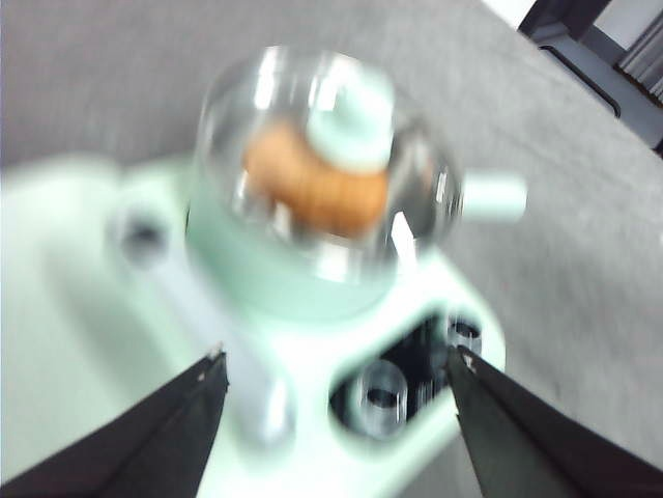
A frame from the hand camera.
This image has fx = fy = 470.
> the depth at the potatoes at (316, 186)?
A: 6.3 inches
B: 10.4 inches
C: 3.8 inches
B: 10.4 inches
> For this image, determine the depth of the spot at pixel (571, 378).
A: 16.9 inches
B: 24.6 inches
A: 16.9 inches
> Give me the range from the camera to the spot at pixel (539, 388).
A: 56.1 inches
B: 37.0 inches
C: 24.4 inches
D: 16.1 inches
D: 16.1 inches
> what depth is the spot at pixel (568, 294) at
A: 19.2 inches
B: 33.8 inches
A: 19.2 inches
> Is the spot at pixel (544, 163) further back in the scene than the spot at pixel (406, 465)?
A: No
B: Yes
B: Yes
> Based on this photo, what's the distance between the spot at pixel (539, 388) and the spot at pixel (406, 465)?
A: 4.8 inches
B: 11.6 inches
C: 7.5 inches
C: 7.5 inches
